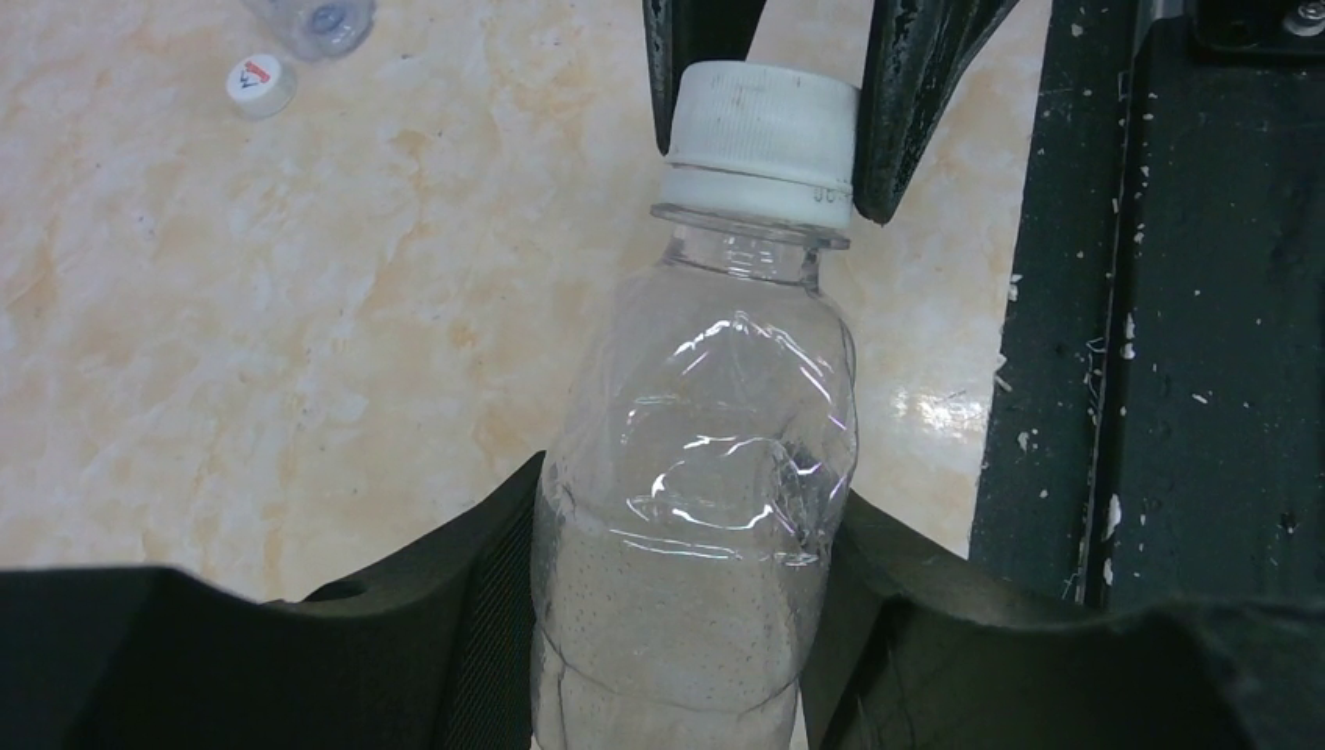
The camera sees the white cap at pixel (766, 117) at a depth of 9.2 centimeters.
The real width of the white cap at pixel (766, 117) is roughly 2.7 centimeters.
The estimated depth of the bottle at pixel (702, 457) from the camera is 9.2 centimeters.
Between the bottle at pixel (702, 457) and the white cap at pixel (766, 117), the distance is 4.7 centimeters.
